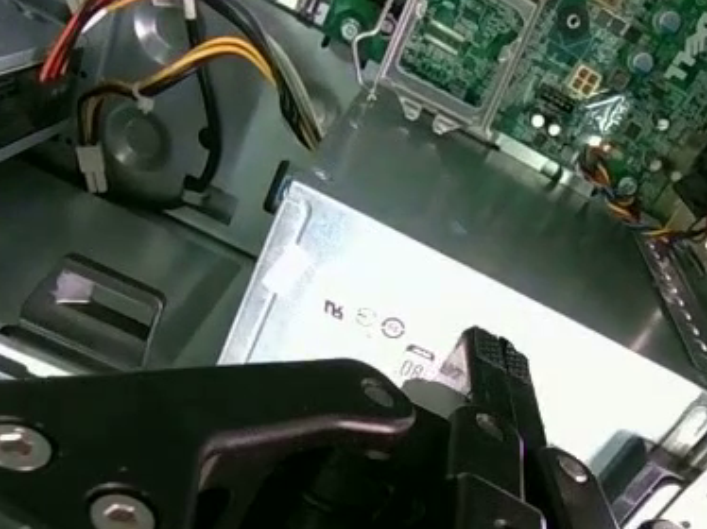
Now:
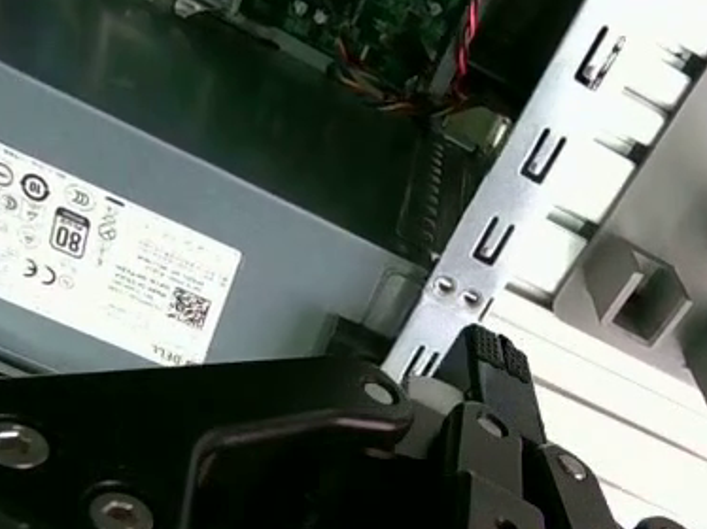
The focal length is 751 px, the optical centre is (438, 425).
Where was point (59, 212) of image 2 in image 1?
[409, 348]
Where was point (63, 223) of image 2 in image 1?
[410, 357]
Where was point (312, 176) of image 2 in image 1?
[612, 309]
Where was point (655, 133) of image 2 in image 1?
out of view
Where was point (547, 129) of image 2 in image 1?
out of view
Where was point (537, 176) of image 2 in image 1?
out of view
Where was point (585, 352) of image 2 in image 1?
out of view
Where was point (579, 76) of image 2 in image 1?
out of view
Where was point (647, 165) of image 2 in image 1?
out of view
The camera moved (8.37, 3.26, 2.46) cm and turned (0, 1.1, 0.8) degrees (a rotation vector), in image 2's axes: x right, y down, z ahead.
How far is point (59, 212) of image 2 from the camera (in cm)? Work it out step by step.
Match in image 1: (409, 348)
Lens distortion: small
Without the rotation = (409, 348) rotated by (0, -1.1, -0.8) degrees = (393, 348)
Parallax in x = 393 - 59 = 334 px
Pixels from centre = 393 - 438 = -45 px
Depth = (focal length * move right - pixels from centre * move ahead) / parallax = (751 * 8.37 - (-45) * 2.46) / 334 = (6285.87 - (-110.7)) / 334 = 6396.57 / 334 = 19.2 cm
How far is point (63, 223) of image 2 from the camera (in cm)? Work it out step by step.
Match in image 1: (410, 357)
Lens distortion: small
Without the rotation = (410, 357) rotated by (0, -1.1, -0.8) degrees = (395, 357)
Parallax in x = 395 - 63 = 332 px
Pixels from centre = 395 - 438 = -43 px
Depth = (focal length * move right - pixels from centre * move ahead) / parallax = (751 * 8.37 - (-43) * 2.46) / 332 = (6285.87 - (-105.78)) / 332 = 6391.65 / 332 = 19.3 cm
